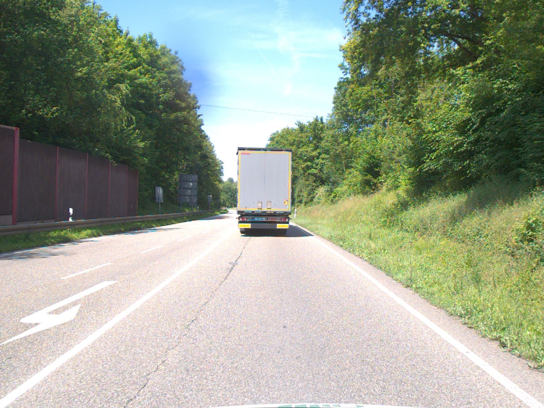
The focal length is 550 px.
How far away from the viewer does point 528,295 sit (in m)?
8.85

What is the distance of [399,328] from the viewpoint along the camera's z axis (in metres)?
6.71

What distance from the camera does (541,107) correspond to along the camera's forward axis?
49.4ft

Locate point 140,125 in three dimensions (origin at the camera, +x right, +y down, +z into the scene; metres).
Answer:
(-10.92, -6.24, 46.08)

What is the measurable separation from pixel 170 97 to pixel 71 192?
2531cm

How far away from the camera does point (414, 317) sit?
732cm

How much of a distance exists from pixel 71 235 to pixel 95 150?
12165 mm

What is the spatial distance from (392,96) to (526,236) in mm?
45170

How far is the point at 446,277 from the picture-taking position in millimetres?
9855

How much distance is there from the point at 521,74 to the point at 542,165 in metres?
6.92

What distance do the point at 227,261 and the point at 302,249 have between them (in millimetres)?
4530

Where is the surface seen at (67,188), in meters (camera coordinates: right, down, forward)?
(-10.58, -0.78, 28.84)

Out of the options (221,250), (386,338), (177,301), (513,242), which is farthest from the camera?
(221,250)

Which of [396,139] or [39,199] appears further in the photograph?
[396,139]

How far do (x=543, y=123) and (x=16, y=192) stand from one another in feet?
66.8

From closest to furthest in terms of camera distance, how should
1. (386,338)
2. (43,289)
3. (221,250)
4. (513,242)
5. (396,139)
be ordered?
(386,338), (43,289), (513,242), (221,250), (396,139)

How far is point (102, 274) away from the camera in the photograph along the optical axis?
1182cm

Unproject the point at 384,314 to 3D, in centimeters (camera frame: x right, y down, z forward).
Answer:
(156, 145, 756)

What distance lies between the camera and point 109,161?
3556cm

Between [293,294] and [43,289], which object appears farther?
[43,289]

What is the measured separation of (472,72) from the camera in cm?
2070

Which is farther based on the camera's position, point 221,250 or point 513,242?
point 221,250

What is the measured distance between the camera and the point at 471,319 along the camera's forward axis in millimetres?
7109
